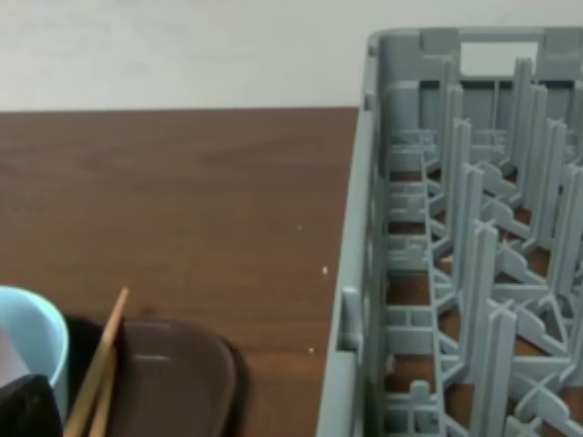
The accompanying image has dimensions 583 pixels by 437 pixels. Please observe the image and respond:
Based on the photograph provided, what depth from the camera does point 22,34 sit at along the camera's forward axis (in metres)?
0.617

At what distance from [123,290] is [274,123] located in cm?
25.9

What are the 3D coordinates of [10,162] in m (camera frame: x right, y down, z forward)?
(-0.236, -0.048, 0.562)

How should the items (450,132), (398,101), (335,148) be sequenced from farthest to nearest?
(335,148) → (398,101) → (450,132)

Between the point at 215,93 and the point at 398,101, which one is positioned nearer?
the point at 398,101

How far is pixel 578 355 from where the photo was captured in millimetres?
290

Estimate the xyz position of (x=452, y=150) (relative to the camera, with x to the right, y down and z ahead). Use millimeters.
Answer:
(107, -45, 417)

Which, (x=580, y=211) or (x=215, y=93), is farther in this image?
(x=215, y=93)

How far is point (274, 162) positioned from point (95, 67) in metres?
0.222

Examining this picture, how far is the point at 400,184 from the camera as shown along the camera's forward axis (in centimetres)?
45.1

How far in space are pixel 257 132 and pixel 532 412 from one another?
1.215ft

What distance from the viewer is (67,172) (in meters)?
0.541

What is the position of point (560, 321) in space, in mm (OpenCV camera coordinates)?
(138, 53, 319)

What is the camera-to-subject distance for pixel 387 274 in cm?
35.6

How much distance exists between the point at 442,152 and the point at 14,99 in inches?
17.06

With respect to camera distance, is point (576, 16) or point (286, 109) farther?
point (286, 109)

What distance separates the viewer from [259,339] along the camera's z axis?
1.164ft

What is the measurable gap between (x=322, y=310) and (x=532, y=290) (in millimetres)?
118

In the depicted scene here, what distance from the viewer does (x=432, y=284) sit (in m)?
0.354

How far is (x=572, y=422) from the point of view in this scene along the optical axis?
26.6cm

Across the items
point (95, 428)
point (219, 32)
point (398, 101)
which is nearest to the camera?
point (95, 428)

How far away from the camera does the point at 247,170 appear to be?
52.2 cm

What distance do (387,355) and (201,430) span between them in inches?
3.71
